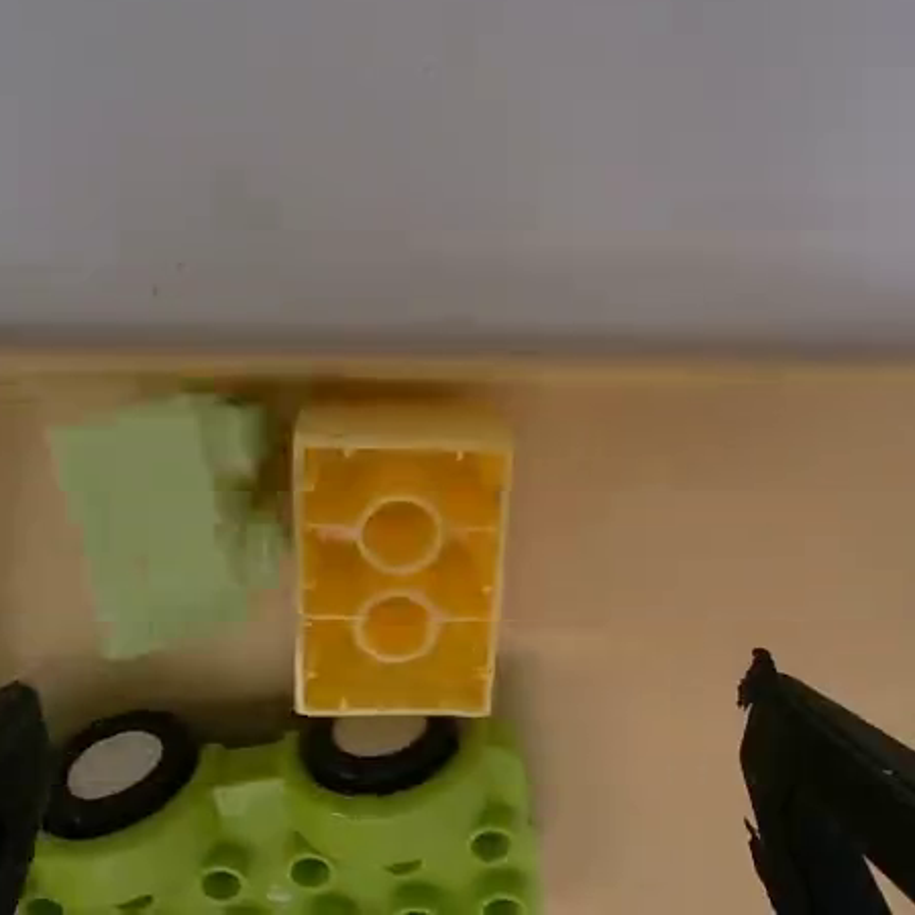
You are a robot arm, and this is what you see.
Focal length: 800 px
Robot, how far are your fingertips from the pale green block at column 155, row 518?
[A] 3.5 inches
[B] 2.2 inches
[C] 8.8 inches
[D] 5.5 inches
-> B
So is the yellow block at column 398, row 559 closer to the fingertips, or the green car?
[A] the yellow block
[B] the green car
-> A
